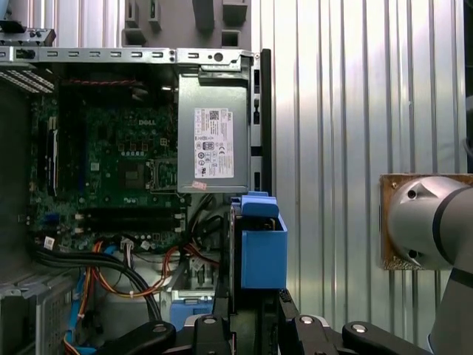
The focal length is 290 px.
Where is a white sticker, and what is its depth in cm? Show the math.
Position in the image: (212, 122)
Opposite edges: (213, 109), (213, 177)
Apparent size = 177 - 109 = 68 px
True size ≈ 7.6 cm
Depth = focal length × true size / apparent size = 290 × 7.6 / 68 = 32.4 cm
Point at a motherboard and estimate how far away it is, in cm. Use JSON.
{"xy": [104, 177], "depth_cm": 45.4}
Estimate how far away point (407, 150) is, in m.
0.49
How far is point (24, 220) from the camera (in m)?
0.44
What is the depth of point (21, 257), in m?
0.43
